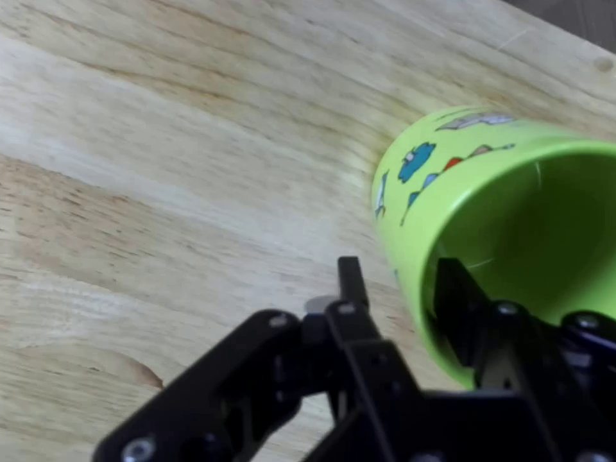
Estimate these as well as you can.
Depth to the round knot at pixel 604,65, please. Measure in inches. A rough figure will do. 8
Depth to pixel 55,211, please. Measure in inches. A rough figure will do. 9
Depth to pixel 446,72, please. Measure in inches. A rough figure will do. 8
